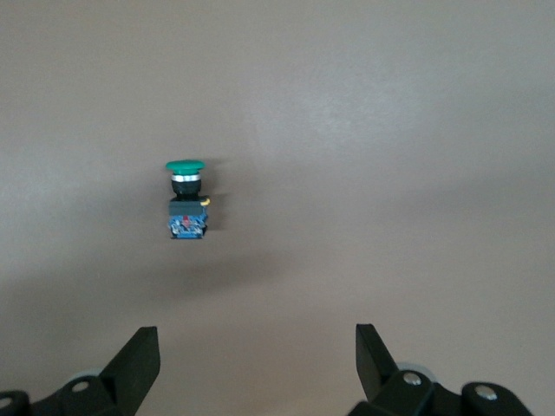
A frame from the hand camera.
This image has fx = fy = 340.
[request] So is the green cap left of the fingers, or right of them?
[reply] Left
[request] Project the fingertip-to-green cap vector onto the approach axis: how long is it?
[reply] 17.6 cm
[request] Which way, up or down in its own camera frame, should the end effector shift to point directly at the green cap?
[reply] Up
